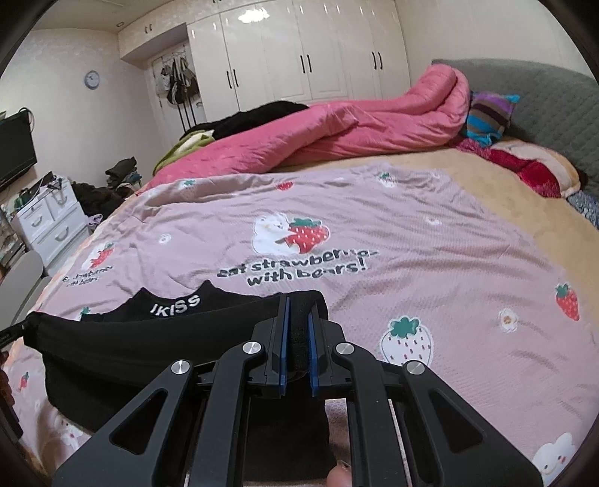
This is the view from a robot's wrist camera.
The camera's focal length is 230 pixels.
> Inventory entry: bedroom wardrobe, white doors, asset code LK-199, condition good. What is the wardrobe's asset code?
The wardrobe's asset code is LK-199.
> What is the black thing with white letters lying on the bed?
It is a black long-sleeved top with white lettering on it.
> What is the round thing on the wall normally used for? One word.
Timekeeping
> between the rolled pink quilt @ (336, 131) and the blanket @ (431, 270) which is further from camera
the rolled pink quilt
> Looking at this photo, what's the depth of the surface at (343, 68)?
188.3 centimetres
> Could you figure out which of the surface at (352, 260) and the surface at (223, 262) is farther away?
the surface at (223, 262)
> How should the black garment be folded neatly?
Lay it flat, smooth out the wrinkles, and fold the sleeves inward before folding the body.
> distance from camera to the surface at (354, 192)?
52.4 centimetres
